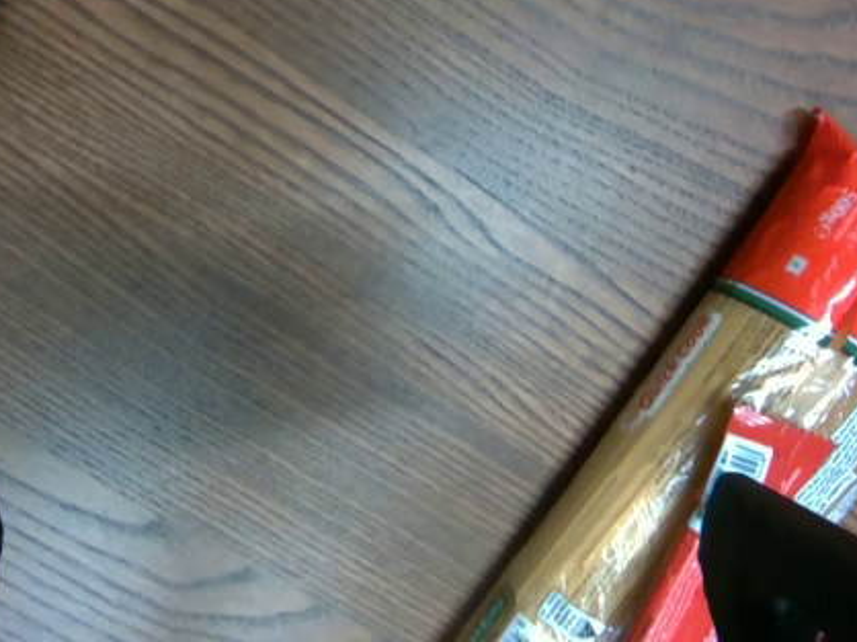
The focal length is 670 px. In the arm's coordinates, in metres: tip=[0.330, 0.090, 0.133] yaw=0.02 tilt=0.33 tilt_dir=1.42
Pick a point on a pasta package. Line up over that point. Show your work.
Pasta package: at (837, 323)
Spot straight below the gripper: (315, 316)
Offset right in the image: about 0.165 m
Offset up in the image: about 0.005 m
Image right, in the arm's axes = (cos(yaw), sin(yaw)) = (cos(0.02), sin(0.02)) = (1.000, 0.020)
Image up, in the arm's axes = (-sin(yaw), cos(yaw)) = (-0.020, 1.000)
Move = offset right * image right + offset up * image up = 0.165 * (1.000, 0.020) + 0.005 * (-0.020, 1.000) = (0.165, 0.008) m
New position = tip + move = (0.330, 0.090) + (0.165, 0.008) = (0.495, 0.098) m
Distance to move = sqrt(0.165^2 + 0.008^2) = 0.165 m
Lined up to begin with (within 0.02 m)? 0.165 >= 0.02, so no
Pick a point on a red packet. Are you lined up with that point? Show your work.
Red packet: at (773, 450)
Spot straight below the gripper: (315, 316)
Offset right in the image: about 0.143 m
Offset up in the image: about -0.035 m
Image right, in the arm's axes = (cos(yaw), sin(yaw)) = (cos(0.02), sin(0.02)) = (1.000, 0.020)
Image up, in the arm's axes = (-sin(yaw), cos(yaw)) = (-0.020, 1.000)
Move = offset right * image right + offset up * image up = 0.143 * (1.000, 0.020) + (-0.035) * (-0.020, 1.000) = (0.144, -0.032) m
New position = tip + move = (0.330, 0.090) + (0.144, -0.032) = (0.474, 0.058) m
Distance to move = sqrt(0.144^2 + (-0.032)^2) = 0.148 m
Lined up (within 0.02 m)? 0.148 >= 0.02, so no
